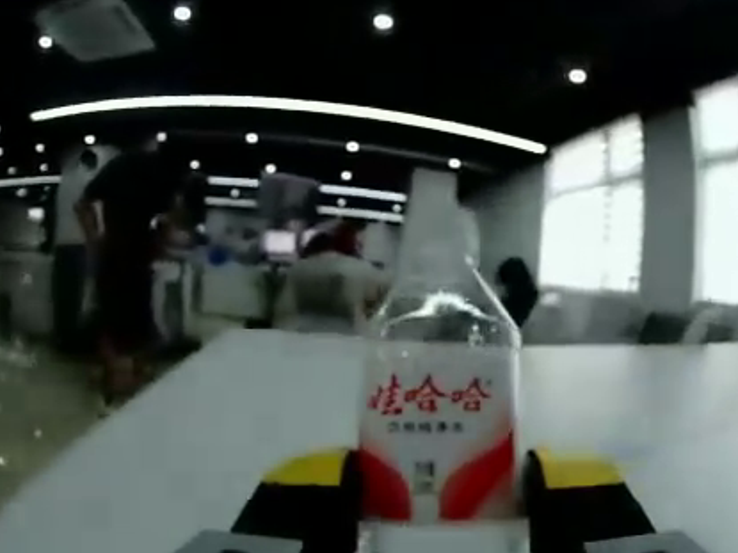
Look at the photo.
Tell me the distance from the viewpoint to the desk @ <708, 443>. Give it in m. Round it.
0.26 m
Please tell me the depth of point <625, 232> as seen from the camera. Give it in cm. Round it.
288 cm
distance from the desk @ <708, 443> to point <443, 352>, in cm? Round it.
42 cm
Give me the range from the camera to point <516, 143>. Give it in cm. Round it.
388 cm
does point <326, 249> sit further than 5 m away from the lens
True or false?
false
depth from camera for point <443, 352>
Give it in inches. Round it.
4 in
